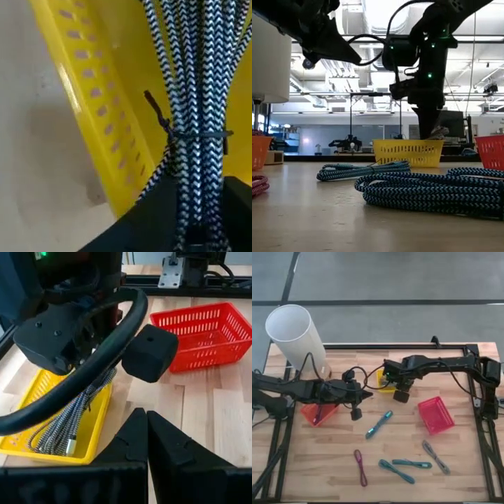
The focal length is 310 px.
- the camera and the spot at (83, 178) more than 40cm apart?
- Nope.
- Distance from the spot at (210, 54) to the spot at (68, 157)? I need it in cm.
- 9.4cm.
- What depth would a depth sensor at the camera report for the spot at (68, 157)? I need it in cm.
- 16.0cm.
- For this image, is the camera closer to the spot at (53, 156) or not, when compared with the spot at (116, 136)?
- Nope.
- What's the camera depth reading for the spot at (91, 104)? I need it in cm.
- 10.2cm.
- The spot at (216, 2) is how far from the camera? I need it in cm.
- 9.7cm.
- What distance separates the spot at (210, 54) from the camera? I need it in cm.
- 9.4cm.
